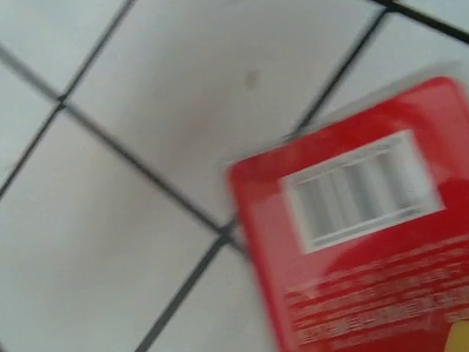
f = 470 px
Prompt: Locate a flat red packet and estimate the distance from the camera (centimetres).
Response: 395,267, 13.7 cm

